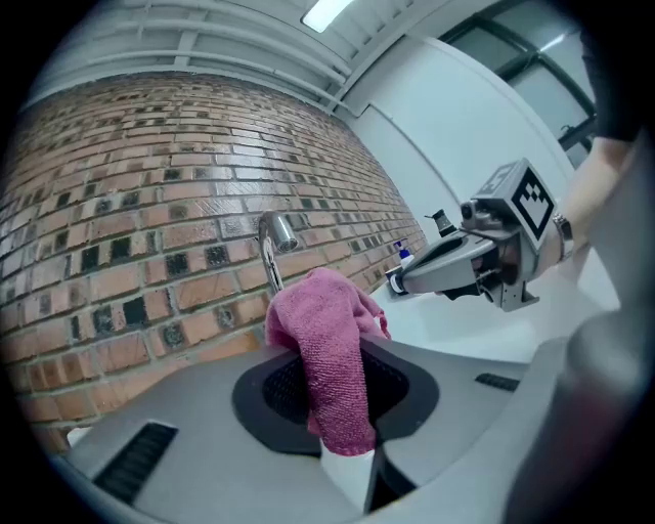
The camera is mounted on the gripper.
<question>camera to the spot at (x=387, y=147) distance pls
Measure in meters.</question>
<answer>About 1.257 meters</answer>
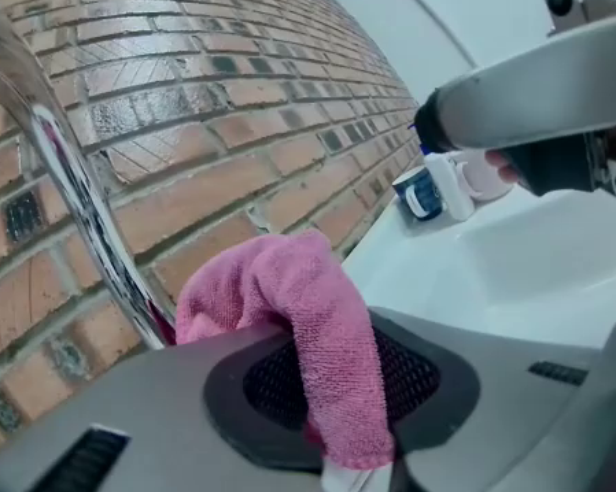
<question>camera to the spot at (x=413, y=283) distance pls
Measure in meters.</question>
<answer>About 0.261 meters</answer>
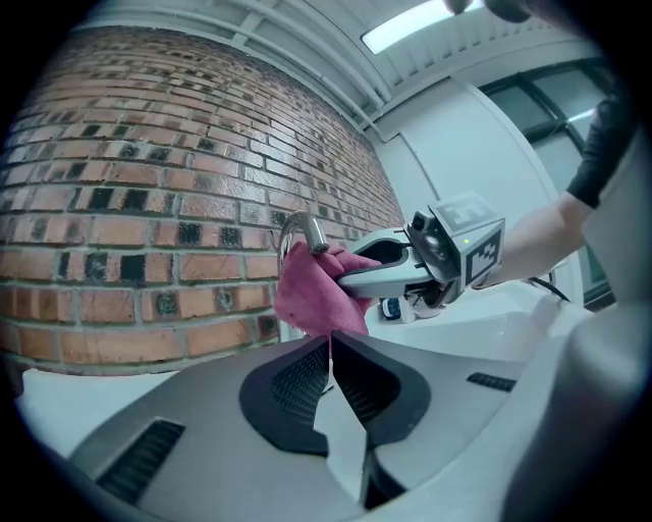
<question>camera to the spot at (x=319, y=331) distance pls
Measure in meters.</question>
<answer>About 0.145 meters</answer>
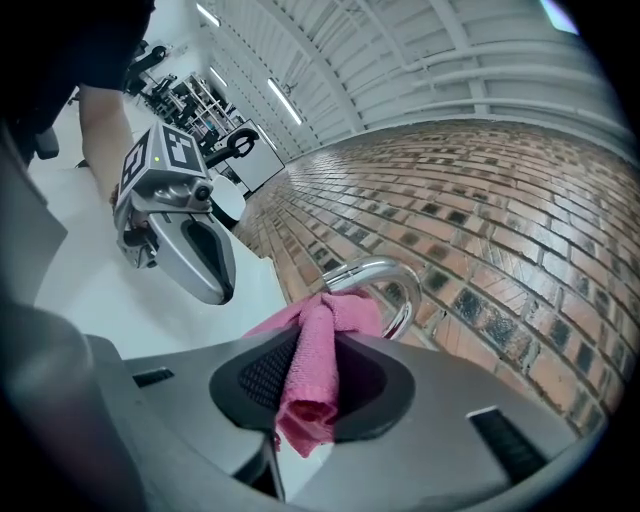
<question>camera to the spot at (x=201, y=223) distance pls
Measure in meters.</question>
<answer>About 0.145 meters</answer>
